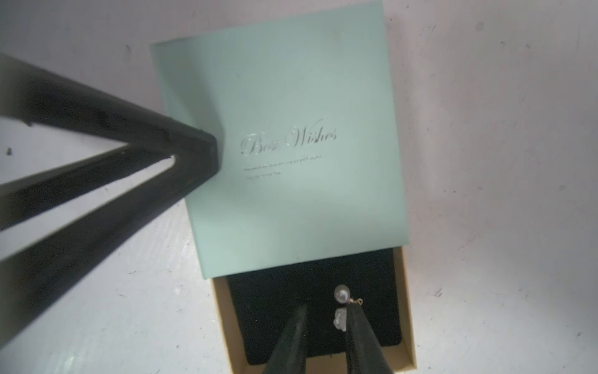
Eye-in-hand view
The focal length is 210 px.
Q1. For this image, is the camera closer to the green box at column 291, row 193 or not, when compared with the surface at column 423, row 37? (Y/N)
A1. Y.

Q2. How far is the surface at column 204, row 292 located from the green box at column 291, row 193?
A2. 9.1 cm.

Q3. What's the distance to the surface at column 223, row 252 from the camera position?
A3. 9.4 cm.

Q4. How far away from the viewer does the surface at column 200, row 259 sit?
A4. 9.4 cm.

Q5. Say whether the surface at column 204, row 292 is located less than 25 cm from the camera that shot this. (Y/N)
A5. Y.

